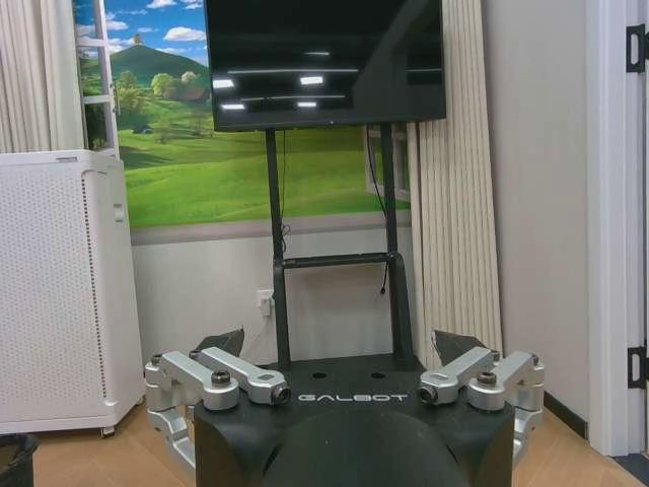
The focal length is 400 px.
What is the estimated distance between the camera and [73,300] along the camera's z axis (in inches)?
55.03

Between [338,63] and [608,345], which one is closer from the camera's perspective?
[608,345]

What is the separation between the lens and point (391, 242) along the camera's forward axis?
178.2 cm

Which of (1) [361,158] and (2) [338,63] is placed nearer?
(2) [338,63]

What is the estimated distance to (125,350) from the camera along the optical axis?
60.96 inches

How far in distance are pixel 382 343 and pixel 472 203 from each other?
783 mm

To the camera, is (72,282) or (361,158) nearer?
(72,282)

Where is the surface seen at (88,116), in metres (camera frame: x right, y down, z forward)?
(-1.079, -0.613, 1.841)

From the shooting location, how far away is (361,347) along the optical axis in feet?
6.38

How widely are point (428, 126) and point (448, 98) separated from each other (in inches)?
5.65

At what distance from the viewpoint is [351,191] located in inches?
73.85

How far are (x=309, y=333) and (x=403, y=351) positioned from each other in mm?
451

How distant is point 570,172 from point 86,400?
1.86m

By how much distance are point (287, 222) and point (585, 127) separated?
3.982 feet

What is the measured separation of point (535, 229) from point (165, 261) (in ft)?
5.33

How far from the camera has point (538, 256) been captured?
1501 millimetres

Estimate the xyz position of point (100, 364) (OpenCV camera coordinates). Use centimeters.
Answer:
(-78.9, 42.6, 142.3)

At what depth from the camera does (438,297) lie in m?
1.77

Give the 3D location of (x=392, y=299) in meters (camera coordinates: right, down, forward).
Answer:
(0.335, 0.241, 1.811)

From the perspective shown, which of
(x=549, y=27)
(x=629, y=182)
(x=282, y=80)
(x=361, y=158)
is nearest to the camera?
(x=629, y=182)

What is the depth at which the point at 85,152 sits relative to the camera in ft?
4.43

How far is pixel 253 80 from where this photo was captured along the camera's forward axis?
1580 mm

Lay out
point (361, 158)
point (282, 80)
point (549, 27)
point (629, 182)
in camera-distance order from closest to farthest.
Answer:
point (629, 182) < point (549, 27) < point (282, 80) < point (361, 158)
